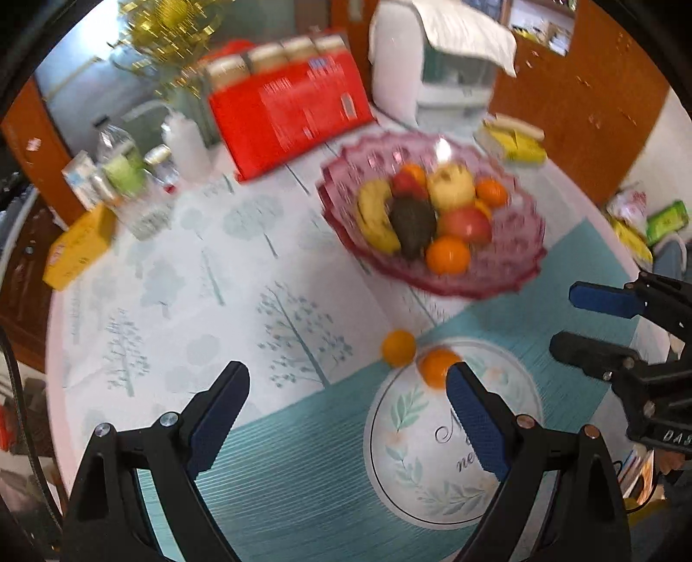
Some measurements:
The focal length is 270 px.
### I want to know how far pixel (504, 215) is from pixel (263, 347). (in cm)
approximately 33.9cm

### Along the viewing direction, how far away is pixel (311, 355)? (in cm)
approximately 25.7cm

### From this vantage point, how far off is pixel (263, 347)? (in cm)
approximately 25.9cm

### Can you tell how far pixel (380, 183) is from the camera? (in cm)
approximately 29.5cm

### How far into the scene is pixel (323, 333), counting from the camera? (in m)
approximately 0.267m

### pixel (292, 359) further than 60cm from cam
no

